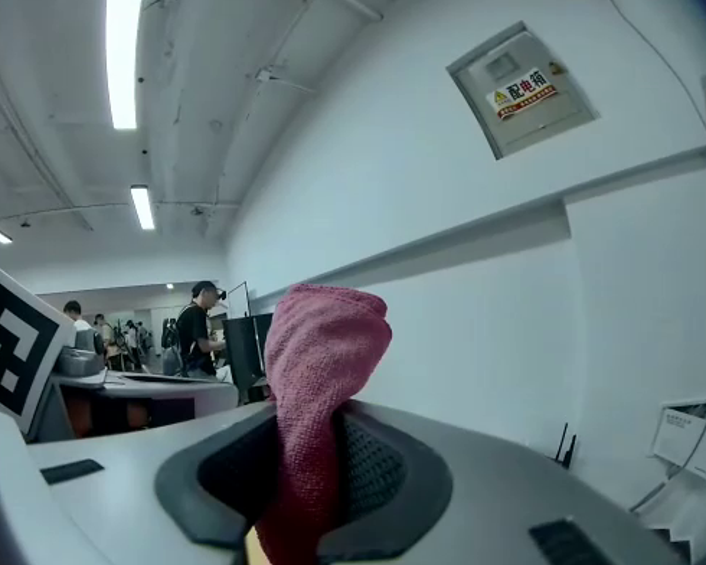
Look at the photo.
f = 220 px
The cloth at (317,402) is at a depth of 0.08 meters.
The surface at (388,92) is at a depth of 1.09 meters.
The surface at (137,258) is at a depth of 2.82 meters.
The surface at (221,211) is at a depth of 3.11 meters.
The surface at (440,277) is at a depth of 1.17 meters.
The surface at (261,144) is at a depth of 2.07 meters.
Between the surface at (258,153) and the surface at (342,267), the one more in the foreground is the surface at (342,267).
The surface at (221,211) and the cloth at (317,402) sit about 3.92 meters from each other.
